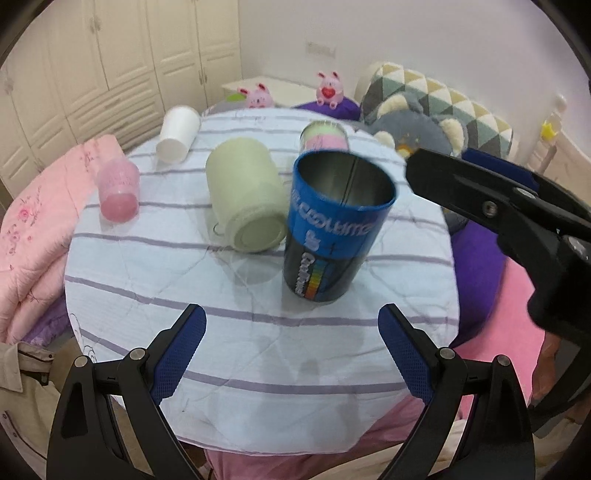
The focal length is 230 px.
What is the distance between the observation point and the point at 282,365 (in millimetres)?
156

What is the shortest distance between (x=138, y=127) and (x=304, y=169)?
1941mm

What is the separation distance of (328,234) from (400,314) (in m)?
0.059

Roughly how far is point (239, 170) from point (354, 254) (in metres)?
0.127

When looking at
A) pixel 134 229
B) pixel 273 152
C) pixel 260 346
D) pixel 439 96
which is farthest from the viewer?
pixel 439 96

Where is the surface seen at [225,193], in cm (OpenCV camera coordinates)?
(-5.6, -4.4, 19.1)

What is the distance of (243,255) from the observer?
0.218m

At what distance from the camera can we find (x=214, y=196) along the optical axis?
203 millimetres

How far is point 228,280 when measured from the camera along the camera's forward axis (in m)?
0.201

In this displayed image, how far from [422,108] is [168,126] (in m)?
0.823

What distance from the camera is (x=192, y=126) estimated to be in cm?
31.7

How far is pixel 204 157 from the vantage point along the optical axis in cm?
32.1

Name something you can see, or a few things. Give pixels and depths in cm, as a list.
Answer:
- pink cup (118,188): 21.3 cm
- pale green cup (248,196): 18.4 cm
- round striped table (259,351): 16.3 cm
- white paper cup (177,135): 28.3 cm

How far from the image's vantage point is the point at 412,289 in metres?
0.194

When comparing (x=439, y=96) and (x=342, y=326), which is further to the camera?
(x=439, y=96)

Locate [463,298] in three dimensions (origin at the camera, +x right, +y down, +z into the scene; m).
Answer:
(0.367, 0.118, 0.369)

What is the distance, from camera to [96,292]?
18.2 cm

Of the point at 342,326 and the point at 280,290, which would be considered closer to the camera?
the point at 342,326
